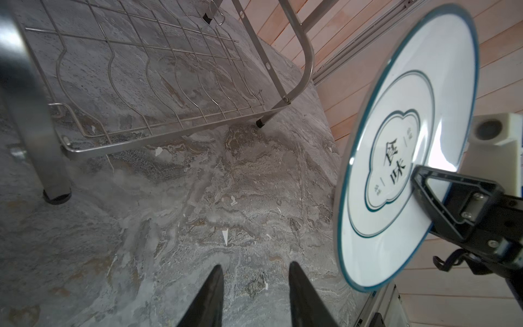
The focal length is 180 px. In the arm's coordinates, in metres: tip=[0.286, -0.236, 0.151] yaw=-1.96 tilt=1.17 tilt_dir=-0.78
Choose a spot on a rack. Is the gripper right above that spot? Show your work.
Rack: at (197, 92)
Where the gripper would land: (166, 278)
Gap right in the picture ≈ -0.016 m, ignoring height (the point only appears right of the landing spot because of the viewpoint)
Gap up in the picture ≈ 0.241 m
Picture right, in the arm's axes = (cos(yaw), sin(yaw)) = (cos(-1.96), sin(-1.96)) = (-0.379, -0.925)
Picture up, in the arm's axes = (-sin(yaw), cos(yaw)) = (0.925, -0.379)
Move = gap right · picture right + gap up · picture up = -0.016 · (-0.379, -0.925) + 0.241 · (0.925, -0.379) = (0.229, -0.077) m
New position = tip + move = (0.286, -0.236) + (0.229, -0.077) = (0.515, -0.313) m
Distance to move = √(0.229² + (-0.077)²) = 0.242 m
Lined up (within 0.02 m)? 0.242 ≥ 0.02, so no
